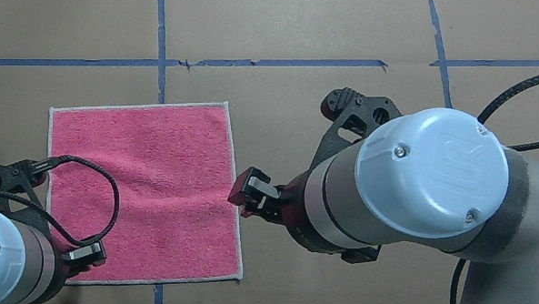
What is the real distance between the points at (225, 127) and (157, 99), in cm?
10.2
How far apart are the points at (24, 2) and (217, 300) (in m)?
0.508
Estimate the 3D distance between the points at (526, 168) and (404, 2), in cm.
59.0
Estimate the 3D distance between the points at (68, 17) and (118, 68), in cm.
11.4
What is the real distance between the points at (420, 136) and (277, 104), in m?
0.515
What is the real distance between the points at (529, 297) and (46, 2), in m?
0.740
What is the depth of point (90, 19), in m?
0.927
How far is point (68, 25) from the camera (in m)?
0.924
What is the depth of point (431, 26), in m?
0.926
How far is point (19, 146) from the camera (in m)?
0.854
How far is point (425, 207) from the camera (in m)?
0.362
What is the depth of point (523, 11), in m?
0.933
